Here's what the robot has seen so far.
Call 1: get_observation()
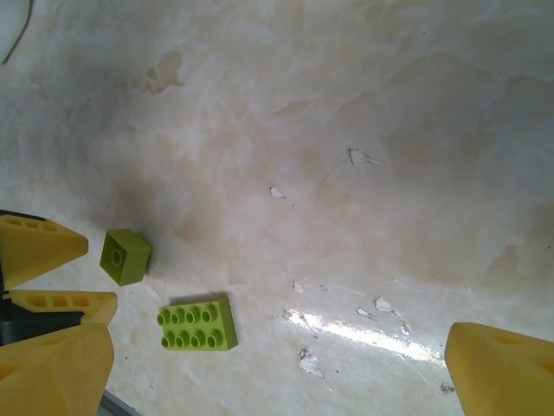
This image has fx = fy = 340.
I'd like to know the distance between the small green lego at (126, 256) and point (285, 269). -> Roughly 12.4 cm in a straight line.
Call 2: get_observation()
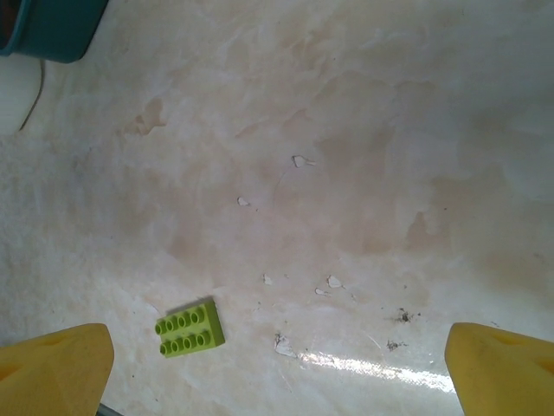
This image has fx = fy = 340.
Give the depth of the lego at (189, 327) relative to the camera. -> It's 25.3 cm away.
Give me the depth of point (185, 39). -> 26.2 cm from the camera.
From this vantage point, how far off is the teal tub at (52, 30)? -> I'd say 32.0 cm.
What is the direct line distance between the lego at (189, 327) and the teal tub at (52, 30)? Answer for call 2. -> Around 30.5 cm, point to point.
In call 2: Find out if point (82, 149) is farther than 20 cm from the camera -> yes
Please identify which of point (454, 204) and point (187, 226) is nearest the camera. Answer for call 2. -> That's point (454, 204).
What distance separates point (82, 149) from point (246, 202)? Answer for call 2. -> I get 24.5 cm.
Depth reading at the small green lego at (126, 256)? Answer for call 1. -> 24.5 cm, roughly.
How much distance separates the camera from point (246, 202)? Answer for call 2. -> Its depth is about 22.9 cm.
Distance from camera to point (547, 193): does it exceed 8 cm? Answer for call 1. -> yes
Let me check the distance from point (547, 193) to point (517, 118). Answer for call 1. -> roughly 3.0 cm
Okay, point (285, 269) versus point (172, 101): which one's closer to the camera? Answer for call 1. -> It's point (285, 269).
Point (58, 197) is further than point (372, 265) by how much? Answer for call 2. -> It's 23.1 cm deeper.
